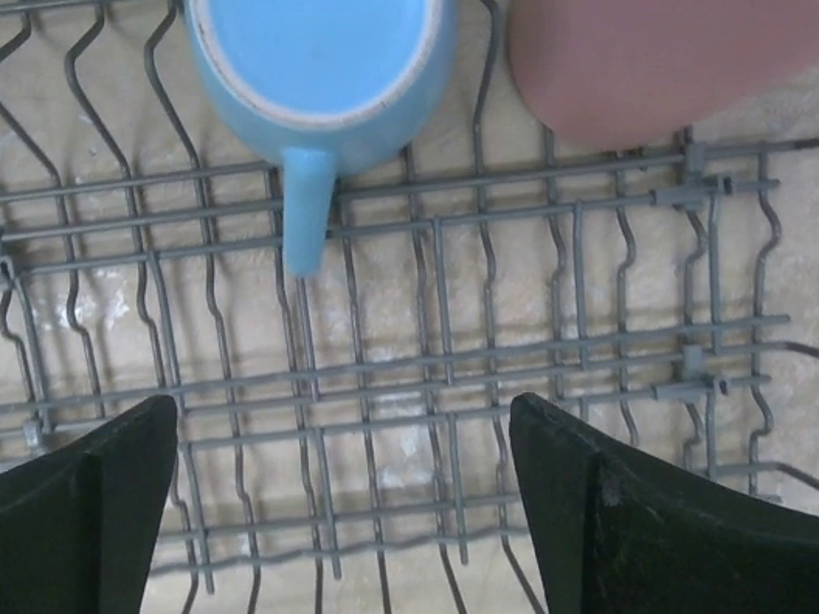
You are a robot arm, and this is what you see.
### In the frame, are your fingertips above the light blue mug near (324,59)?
No.

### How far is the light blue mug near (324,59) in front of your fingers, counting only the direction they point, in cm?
About 5.9 cm, forward only.

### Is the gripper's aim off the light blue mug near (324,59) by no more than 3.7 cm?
No

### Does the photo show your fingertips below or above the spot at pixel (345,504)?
In the photo, the fingertips are above the spot at pixel (345,504).

